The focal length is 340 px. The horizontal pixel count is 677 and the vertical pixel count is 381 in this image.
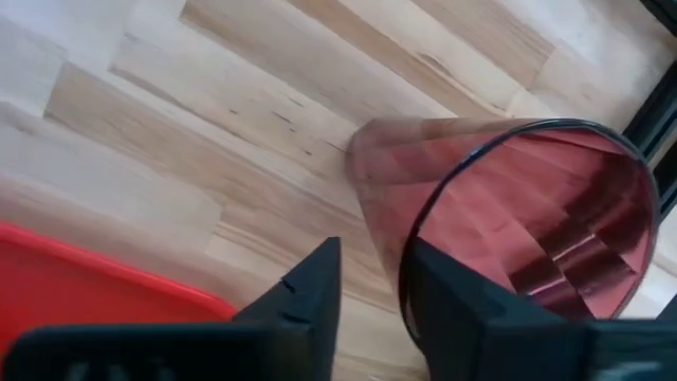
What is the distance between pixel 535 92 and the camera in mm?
264

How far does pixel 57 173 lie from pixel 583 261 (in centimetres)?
28.9

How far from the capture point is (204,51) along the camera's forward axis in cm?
21.3

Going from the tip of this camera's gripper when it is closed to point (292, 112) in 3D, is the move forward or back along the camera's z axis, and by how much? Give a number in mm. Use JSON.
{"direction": "forward", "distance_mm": 125}

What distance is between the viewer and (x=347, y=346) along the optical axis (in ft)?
0.989

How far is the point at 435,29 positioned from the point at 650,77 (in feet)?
0.637

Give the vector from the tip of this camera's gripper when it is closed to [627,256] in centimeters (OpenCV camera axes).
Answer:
(8.6, 0.4, 0.6)

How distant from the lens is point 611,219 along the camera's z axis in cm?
11.8

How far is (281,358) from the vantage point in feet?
0.122

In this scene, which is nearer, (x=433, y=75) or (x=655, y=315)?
(x=433, y=75)

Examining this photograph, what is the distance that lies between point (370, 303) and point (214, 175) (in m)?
0.165

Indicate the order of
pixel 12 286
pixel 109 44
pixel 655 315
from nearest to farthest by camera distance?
pixel 109 44 < pixel 12 286 < pixel 655 315

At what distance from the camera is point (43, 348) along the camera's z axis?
0.113 feet

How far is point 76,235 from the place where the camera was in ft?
0.754

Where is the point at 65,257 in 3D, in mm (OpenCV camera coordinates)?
(-179, 43, 219)

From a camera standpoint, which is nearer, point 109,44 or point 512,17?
point 109,44

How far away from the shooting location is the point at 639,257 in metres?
0.113

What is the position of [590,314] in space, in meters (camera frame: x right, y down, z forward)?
(0.088, 0.044, 0.121)

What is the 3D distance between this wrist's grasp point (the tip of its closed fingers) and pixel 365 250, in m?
0.170

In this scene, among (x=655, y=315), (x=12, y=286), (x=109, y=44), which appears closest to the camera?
(x=109, y=44)

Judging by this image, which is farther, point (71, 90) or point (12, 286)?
point (12, 286)

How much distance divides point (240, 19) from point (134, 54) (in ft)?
0.220

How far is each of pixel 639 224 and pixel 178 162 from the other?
9.46 inches

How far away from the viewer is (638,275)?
114mm

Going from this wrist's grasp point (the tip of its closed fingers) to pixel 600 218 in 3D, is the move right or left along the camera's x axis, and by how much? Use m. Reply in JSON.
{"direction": "right", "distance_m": 0.081}

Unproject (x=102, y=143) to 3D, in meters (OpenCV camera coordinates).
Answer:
(-0.153, -0.031, 0.217)
